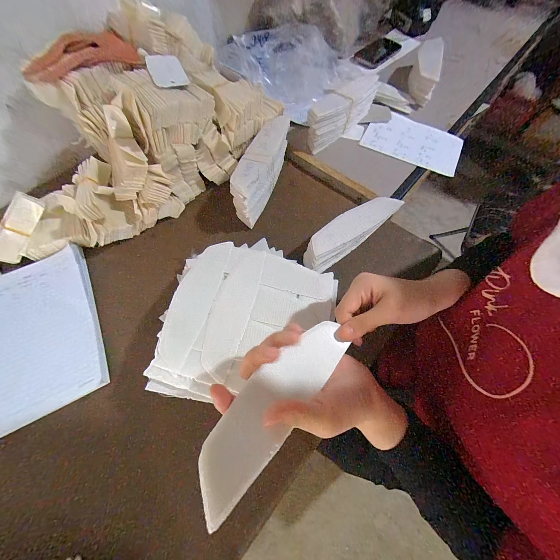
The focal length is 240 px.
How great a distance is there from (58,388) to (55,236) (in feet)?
0.80

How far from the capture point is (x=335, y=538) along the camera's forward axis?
31.48 inches

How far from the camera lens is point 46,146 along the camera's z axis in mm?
459

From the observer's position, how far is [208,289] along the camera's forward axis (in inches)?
12.54

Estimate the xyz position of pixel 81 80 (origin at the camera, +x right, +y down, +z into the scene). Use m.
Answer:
(-0.288, -0.289, 0.347)

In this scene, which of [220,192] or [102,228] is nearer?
[102,228]

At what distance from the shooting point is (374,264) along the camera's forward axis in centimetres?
41.8

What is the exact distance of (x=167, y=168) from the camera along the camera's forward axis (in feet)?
1.34

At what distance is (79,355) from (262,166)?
0.40 meters

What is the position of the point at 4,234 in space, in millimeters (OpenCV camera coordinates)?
(-441, -72, 383)

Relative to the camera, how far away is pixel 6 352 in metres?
0.35

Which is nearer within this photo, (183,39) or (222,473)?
(222,473)

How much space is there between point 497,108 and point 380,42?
0.68 meters

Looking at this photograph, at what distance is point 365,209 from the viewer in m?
0.41

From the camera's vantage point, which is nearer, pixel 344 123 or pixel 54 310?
pixel 54 310

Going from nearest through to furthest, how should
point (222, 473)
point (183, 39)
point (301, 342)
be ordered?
point (222, 473), point (301, 342), point (183, 39)

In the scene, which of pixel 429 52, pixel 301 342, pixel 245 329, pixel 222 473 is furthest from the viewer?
pixel 429 52

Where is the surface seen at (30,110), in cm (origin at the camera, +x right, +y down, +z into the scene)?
(-43.7, -29.7, 41.8)

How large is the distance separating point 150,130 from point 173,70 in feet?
0.48

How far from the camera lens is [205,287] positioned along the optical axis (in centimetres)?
32.0

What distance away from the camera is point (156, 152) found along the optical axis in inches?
15.07

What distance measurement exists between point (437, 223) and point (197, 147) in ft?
4.57

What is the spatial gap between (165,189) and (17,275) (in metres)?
0.28
